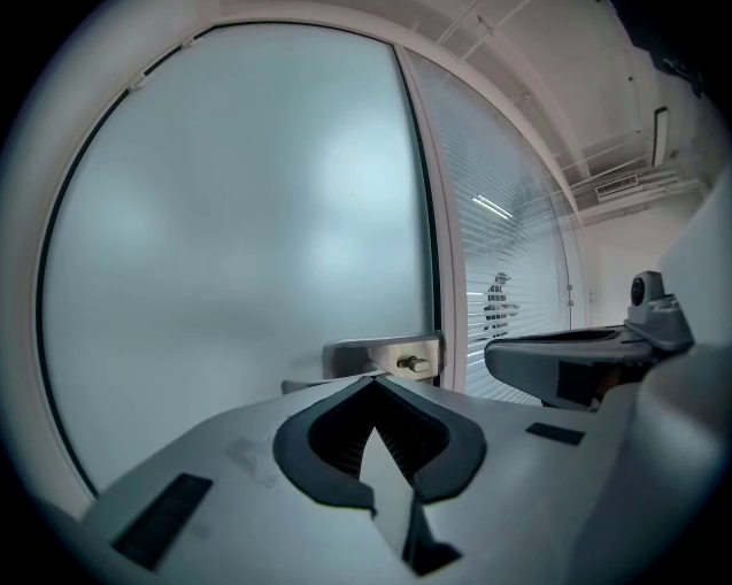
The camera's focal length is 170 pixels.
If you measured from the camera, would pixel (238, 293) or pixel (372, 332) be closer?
Pixel (238, 293).
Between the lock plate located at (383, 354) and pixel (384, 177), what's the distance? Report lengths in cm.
31cm.
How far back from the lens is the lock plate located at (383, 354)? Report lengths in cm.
24cm.
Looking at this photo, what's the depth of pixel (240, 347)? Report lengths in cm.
19cm.
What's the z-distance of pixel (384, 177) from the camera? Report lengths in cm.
29cm.
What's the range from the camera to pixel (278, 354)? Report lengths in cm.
21cm.
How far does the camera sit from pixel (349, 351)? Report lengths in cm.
23cm.
